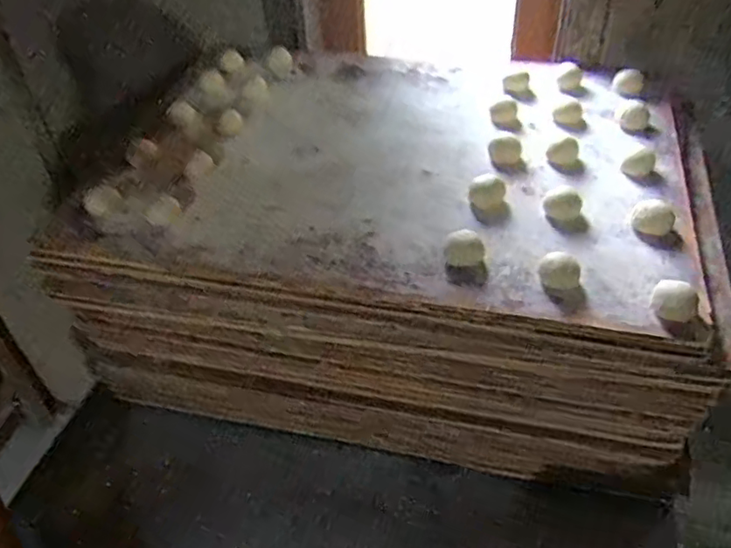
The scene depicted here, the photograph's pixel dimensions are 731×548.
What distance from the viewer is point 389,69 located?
771 millimetres

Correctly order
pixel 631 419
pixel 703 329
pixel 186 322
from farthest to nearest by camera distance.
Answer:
pixel 186 322 > pixel 631 419 > pixel 703 329

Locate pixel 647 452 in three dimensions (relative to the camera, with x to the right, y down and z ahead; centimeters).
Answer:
(25.3, 16.0, 55.6)

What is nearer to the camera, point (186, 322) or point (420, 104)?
point (186, 322)

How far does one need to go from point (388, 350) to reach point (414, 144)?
0.242 metres

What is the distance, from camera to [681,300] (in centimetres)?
46.2

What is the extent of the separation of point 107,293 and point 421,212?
1.016 feet

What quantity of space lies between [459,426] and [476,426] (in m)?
0.016

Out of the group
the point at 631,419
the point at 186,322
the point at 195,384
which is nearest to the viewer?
the point at 631,419

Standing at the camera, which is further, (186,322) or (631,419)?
(186,322)

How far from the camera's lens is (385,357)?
0.551 m

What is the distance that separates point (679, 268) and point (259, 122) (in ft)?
1.521

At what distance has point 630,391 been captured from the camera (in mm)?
506

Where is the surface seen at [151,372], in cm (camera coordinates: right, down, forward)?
(-22.6, 10.5, 65.3)

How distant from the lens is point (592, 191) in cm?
58.4

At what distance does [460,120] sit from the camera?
685 millimetres

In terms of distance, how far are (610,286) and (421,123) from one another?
0.966 feet

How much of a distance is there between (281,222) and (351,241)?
7.6 centimetres

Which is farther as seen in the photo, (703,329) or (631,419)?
(631,419)

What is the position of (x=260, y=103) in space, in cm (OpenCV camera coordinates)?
(-12.7, -20.6, 74.0)

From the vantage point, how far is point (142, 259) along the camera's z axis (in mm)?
558

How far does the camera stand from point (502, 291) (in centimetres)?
50.0

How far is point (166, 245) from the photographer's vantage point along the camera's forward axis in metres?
0.561
